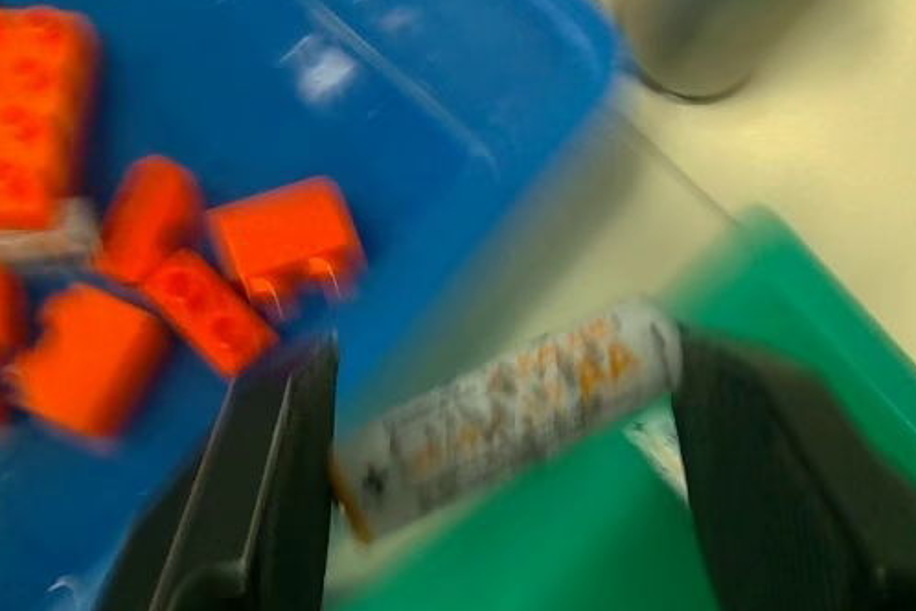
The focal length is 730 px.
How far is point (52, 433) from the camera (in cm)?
17.4
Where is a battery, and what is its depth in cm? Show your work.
Position in the image: (508, 396)
Endpoints: (341, 498), (677, 332)
Size in the image = sqrt((677 - 341)^2 + (498 - 332)^2) = 375 px
Actual size: about 4.8 cm
Depth = focal length * actual size / size in the image = 730 * 4.8 / 375 = 9.3 cm
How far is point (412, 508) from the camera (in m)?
0.09
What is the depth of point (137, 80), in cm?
20.0
